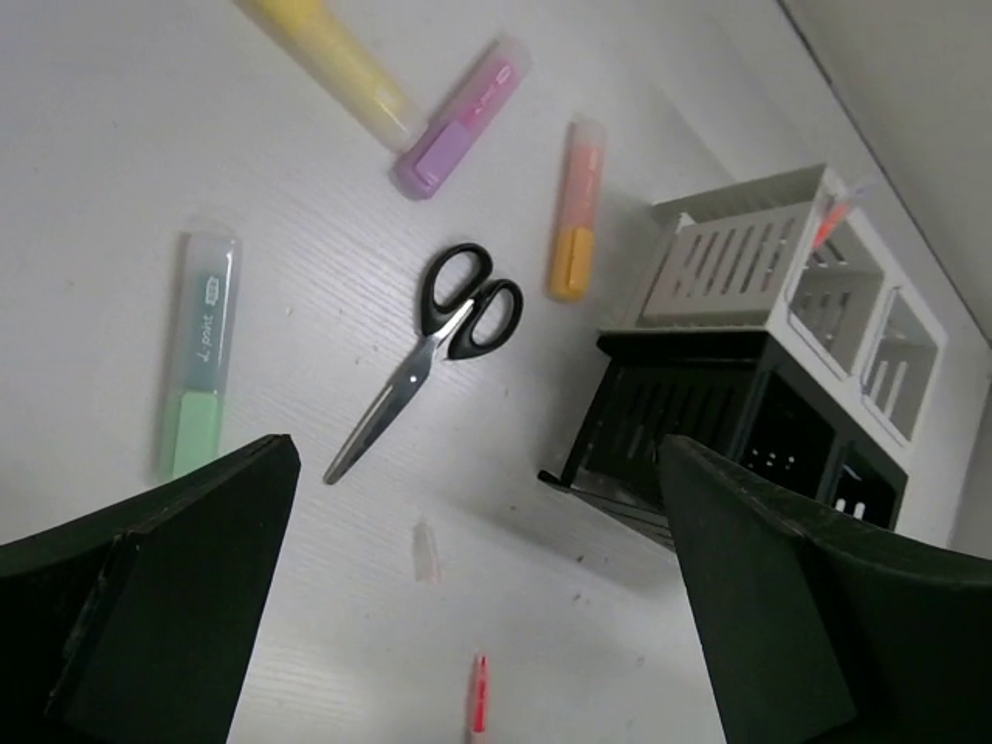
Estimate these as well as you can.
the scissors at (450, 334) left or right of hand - left
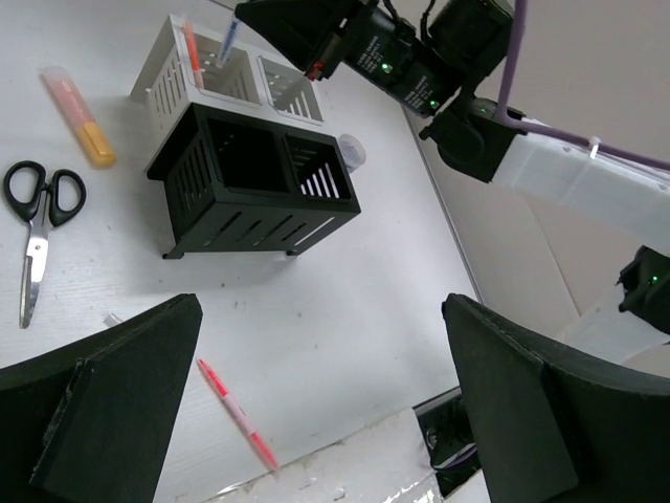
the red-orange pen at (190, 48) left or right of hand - left
